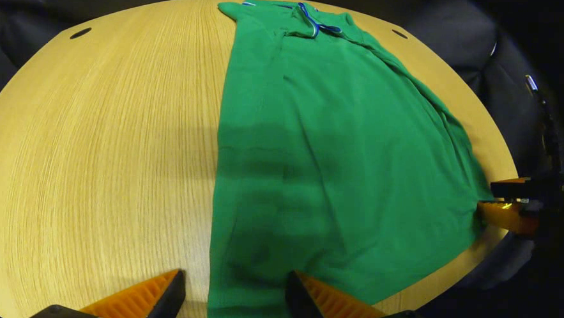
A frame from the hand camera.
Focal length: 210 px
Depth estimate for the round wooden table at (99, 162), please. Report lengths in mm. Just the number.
126
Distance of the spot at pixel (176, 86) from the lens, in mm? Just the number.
176
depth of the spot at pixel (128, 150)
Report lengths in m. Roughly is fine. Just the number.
0.14
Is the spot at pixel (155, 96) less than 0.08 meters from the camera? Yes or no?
no
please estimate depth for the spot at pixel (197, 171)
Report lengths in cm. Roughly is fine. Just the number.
15
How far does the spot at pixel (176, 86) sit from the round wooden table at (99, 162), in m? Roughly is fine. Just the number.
0.11
